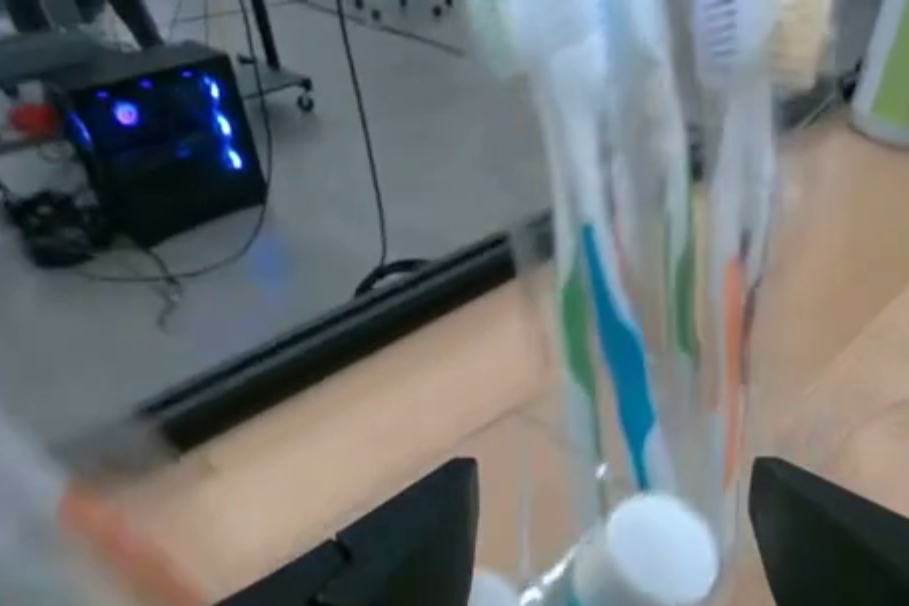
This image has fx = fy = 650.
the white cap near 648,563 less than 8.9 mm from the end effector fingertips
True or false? false
